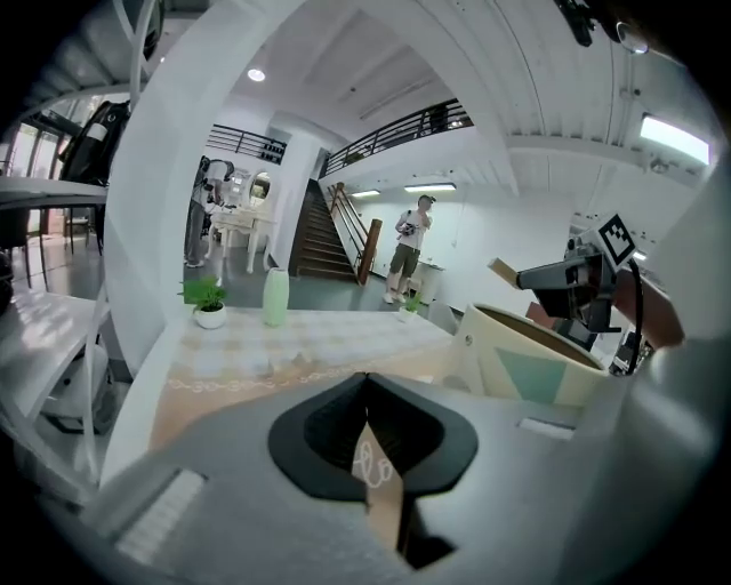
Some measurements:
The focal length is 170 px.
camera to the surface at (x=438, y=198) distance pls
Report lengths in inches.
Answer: 131.0 in
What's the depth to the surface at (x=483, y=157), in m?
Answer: 1.755 m
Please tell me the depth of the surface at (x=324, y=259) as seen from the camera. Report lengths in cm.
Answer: 314.9 cm
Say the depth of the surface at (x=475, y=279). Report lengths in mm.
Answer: 2788 mm
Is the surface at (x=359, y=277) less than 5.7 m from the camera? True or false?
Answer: true
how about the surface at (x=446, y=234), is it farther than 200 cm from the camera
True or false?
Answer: true
